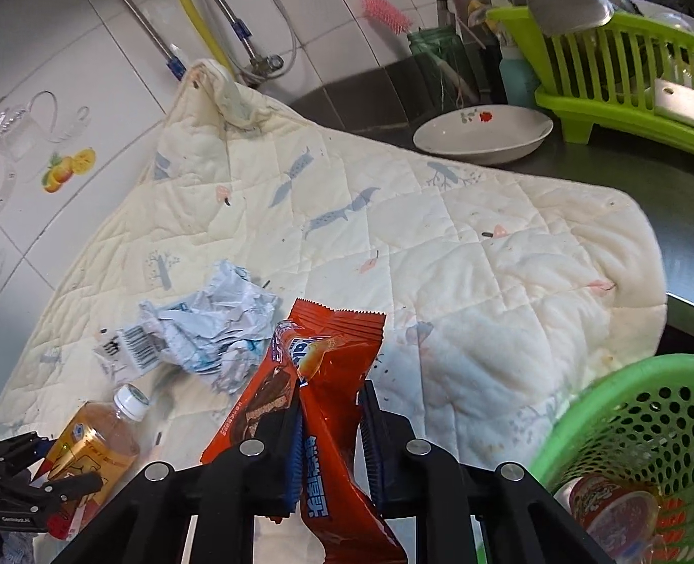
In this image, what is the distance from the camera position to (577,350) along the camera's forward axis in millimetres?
142

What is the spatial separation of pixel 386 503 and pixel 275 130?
17.89 inches

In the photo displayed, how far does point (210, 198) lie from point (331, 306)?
0.247 meters

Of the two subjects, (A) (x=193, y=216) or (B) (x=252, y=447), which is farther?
(A) (x=193, y=216)

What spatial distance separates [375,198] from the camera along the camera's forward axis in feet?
1.029

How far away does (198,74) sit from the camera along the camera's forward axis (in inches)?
11.77

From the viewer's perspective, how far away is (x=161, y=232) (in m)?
0.364

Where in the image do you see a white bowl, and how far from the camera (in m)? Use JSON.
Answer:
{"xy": [478, 132], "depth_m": 0.374}

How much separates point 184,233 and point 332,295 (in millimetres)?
245

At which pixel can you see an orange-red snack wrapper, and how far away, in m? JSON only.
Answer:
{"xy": [325, 403], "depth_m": 0.110}

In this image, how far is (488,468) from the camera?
0.388 ft

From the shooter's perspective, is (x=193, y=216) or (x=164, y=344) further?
(x=193, y=216)

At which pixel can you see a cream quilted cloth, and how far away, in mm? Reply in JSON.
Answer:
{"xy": [484, 270], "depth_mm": 201}

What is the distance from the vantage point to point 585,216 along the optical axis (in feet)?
0.596

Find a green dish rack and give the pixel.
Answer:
[635,66]

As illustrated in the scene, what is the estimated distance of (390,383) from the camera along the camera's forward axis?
17.3cm

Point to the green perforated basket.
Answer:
(660, 437)

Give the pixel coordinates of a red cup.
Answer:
[611, 514]

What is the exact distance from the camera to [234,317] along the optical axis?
226 mm

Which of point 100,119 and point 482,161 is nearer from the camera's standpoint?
point 482,161

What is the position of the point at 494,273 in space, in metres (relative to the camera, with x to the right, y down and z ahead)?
(0.100, -0.007, 0.195)

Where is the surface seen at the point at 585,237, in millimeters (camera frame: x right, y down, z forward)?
(171, -36, 175)

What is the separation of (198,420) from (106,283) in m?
0.305
